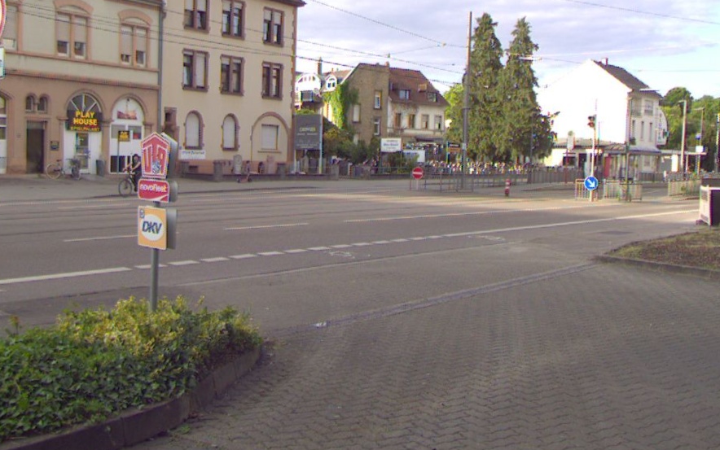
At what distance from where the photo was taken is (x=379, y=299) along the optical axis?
1024cm

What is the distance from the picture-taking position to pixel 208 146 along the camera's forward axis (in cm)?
4718

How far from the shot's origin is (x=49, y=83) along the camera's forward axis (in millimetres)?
37466

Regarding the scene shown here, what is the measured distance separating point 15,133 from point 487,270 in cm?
3021

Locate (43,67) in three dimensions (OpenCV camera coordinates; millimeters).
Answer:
(-15265, -7317, 36888)

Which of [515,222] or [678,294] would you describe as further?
[515,222]

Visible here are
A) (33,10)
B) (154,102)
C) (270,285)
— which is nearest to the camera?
(270,285)

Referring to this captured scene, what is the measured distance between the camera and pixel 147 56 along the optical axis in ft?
140

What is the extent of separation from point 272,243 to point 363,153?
49.5 m

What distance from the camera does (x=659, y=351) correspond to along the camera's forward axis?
729 centimetres

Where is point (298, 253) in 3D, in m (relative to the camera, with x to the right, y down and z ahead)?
(-1.12, 0.48, 14.16)

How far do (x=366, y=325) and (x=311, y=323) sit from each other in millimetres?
556

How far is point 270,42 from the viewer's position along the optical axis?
2016 inches

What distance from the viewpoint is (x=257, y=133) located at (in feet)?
168

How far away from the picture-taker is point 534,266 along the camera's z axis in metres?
13.2

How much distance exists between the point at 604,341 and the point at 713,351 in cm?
89

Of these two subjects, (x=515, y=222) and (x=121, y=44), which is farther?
(x=121, y=44)

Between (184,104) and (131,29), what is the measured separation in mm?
5461

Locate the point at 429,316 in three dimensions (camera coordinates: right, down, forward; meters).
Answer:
(0.73, 0.95, 8.96)

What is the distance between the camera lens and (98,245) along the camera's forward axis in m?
13.7

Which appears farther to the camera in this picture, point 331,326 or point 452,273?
point 452,273

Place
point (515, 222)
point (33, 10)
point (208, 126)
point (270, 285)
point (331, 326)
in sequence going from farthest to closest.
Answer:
point (208, 126), point (33, 10), point (515, 222), point (270, 285), point (331, 326)

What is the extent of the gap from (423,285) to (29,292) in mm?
5184
